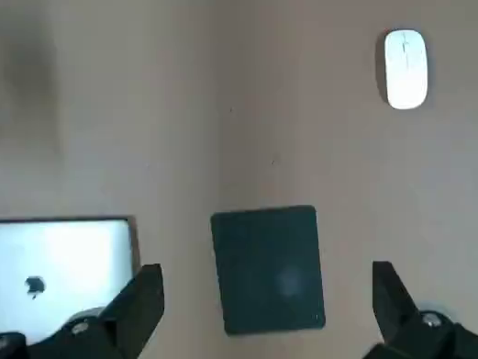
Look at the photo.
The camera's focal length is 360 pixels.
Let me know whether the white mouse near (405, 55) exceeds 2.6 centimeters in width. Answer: Yes.
